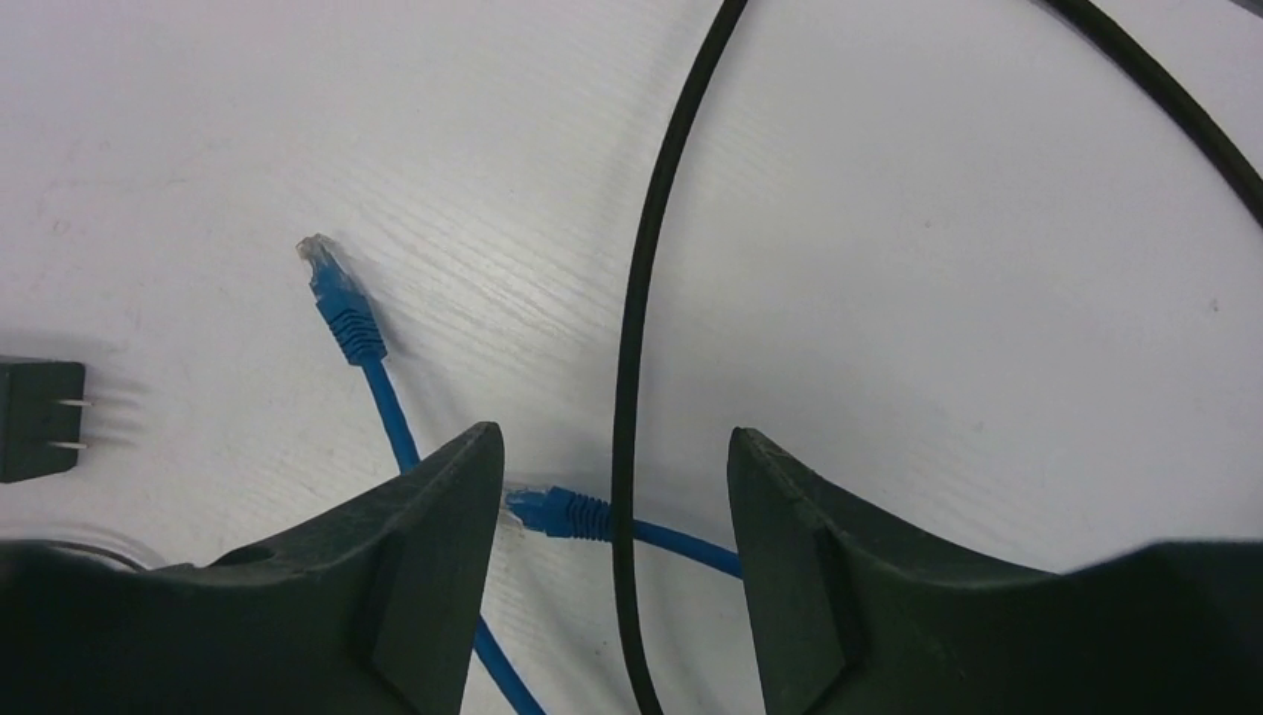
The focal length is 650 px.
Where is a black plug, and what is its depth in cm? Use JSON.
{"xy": [40, 383], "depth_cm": 18.9}
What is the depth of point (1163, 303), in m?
0.209
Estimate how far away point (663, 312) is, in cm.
20.7
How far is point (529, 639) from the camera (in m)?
0.207
